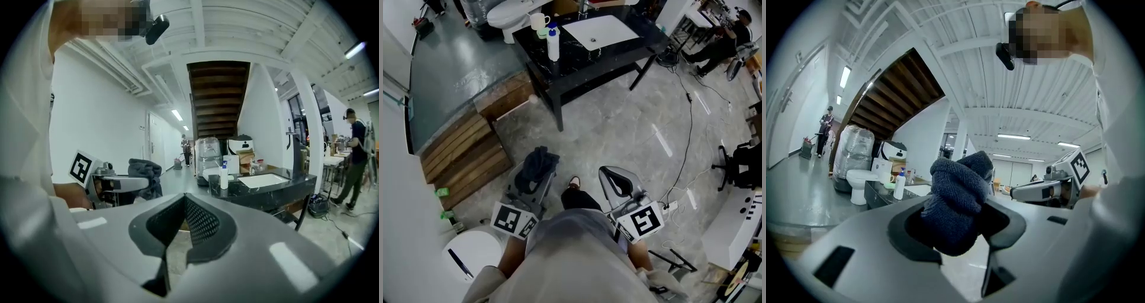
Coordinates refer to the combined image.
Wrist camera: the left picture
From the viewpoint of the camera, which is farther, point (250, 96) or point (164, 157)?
point (164, 157)

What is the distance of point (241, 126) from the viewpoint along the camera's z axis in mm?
2262

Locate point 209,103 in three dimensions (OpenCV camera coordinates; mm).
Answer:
(499, -1103, 2020)

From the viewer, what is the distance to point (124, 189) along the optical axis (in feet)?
0.48

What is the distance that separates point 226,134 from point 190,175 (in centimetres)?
181.7

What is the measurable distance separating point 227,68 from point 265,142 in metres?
1.61

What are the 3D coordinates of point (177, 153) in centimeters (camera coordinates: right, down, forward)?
(-58.7, 24.9, 475.9)

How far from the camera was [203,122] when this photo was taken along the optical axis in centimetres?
257.5

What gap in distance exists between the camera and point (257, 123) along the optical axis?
61.40 inches

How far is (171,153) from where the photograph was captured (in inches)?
157.75

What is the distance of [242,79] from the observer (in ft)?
4.80

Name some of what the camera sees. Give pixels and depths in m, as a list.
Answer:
- dispenser (224,177): 0.590 m

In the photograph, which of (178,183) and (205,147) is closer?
(205,147)

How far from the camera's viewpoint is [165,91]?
2034 millimetres

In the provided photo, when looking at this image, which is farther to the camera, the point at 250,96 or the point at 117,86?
the point at 250,96

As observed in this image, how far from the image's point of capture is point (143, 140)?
213.4 centimetres

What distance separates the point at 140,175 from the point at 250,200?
0.60 metres

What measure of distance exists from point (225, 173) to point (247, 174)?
45.6cm
